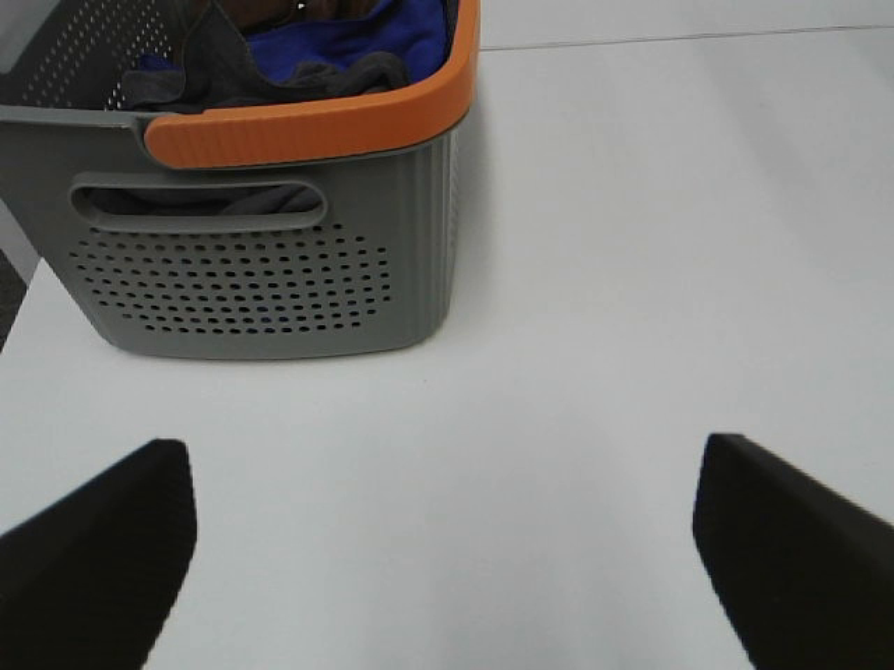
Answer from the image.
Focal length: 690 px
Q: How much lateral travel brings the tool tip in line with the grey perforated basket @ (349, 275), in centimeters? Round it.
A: Probably 5 centimeters left.
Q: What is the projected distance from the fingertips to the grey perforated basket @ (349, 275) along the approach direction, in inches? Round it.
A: 10 inches in the pointing direction.
